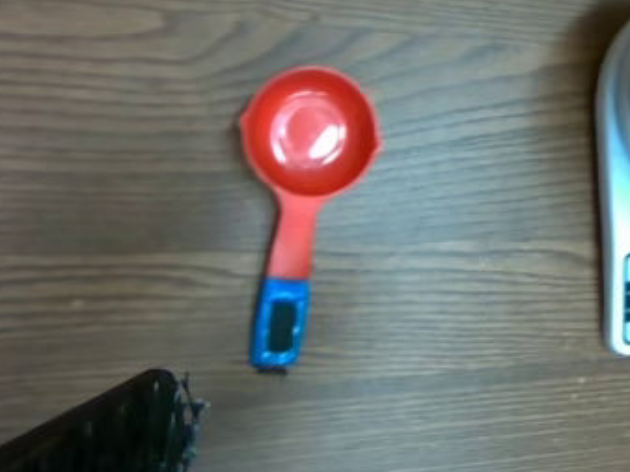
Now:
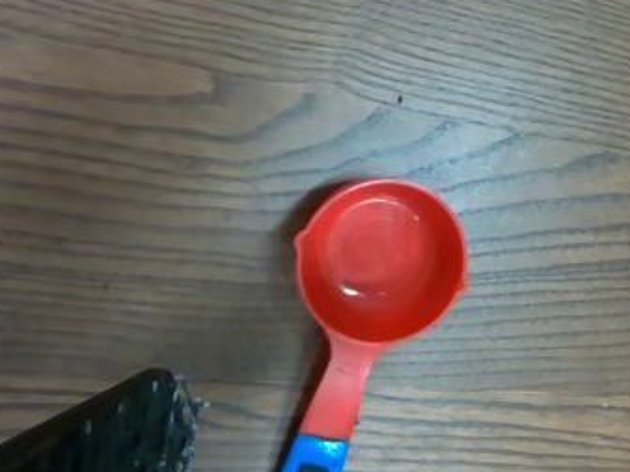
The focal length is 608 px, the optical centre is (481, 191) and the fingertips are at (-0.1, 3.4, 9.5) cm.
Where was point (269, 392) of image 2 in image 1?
[243, 256]
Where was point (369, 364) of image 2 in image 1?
[315, 214]
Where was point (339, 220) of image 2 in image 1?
[274, 104]
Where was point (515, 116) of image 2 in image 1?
[412, 22]
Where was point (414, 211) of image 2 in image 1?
[333, 94]
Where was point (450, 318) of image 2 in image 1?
[380, 185]
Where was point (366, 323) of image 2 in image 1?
[307, 182]
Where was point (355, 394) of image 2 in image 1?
[307, 240]
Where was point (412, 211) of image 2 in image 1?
[332, 95]
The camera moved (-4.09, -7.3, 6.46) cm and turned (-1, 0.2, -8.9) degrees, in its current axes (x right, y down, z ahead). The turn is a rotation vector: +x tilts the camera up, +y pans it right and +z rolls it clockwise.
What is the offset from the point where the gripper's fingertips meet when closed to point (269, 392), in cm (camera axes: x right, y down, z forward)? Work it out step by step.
Same point in image 1: (243, 256)
Lens distortion: small
Without the rotation = (243, 256) rotated by (1, -0.2, 8.9) degrees = (234, 208)
Shift in y = 208 − 392 = -184 px
Pixels from centre = 208 − 191 = 17 px
Depth = (focal length × move down − pixels from centre × move ahead) / shift = (608 × (-7.3) − 17 × 6.46) / (-184) = (-4438.4 − 109.82) / (-184) = -4548.22 / (-184) = 24.7 cm
Right of the camera = (x − centre x) × depth / focal length = (269 − 481) × 24.7 / 608 = -8.6 cm
Down from the camera = (y − centre y) × depth / focal length = (392 − 191) × 24.7 / 608 = 8.2 cm
Offset = (right, down, depth) − fingertips = (-8.6, 8.2, 24.7) − (-0.1, 3.4, 9.5) = (-8.5, 4.8, 15.2) cm
Between the fingers? no
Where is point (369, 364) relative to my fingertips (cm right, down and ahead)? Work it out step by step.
Same point in image 1: (315, 214)
Lens distortion: small
Without the rotation = (315, 214) rotated by (1, -0.2, 8.9) degrees = (312, 177)
Shift in y = 177 − 364 = -187 px
Pixels from centre = 177 − 191 = -14 px
Depth = (focal length × move down − pixels from centre × move ahead) / shift = (608 × (-7.3) − (-14) × 6.46) / (-187) = (-4438.4 − (-90.44)) / (-187) = -4347.96 / (-187) = 23.3 cm
Right of the camera = (x − centre x) × depth / focal length = (369 − 481) × 23.3 / 608 = -4.3 cm
Down from the camera = (y − centre y) × depth / focal length = (364 − 191) × 23.3 / 608 = 6.6 cm
Offset = (right, down, depth) − fingertips = (-4.3, 6.6, 23.3) − (-0.1, 3.4, 9.5) = (-4.2, 3.2, 13.8) cm
Between the fingers? no
